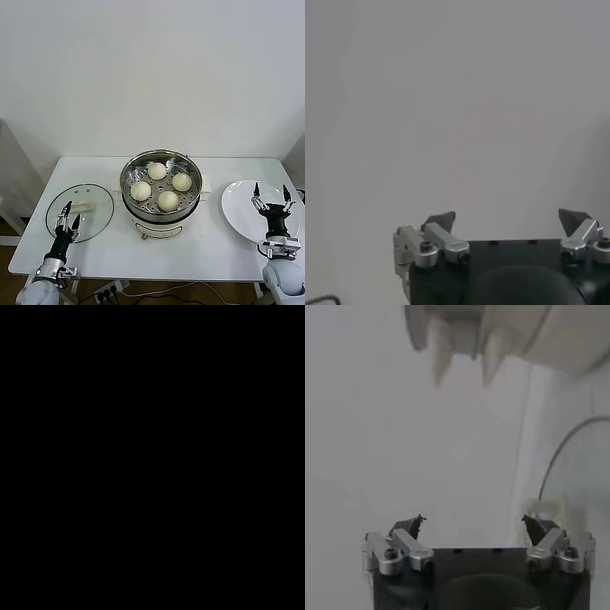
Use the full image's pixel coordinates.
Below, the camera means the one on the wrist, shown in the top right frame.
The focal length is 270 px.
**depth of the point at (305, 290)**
about 54.9 centimetres

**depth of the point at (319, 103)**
about 57.6 centimetres

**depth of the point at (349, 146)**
about 57.5 centimetres

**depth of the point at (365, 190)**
about 56.9 centimetres

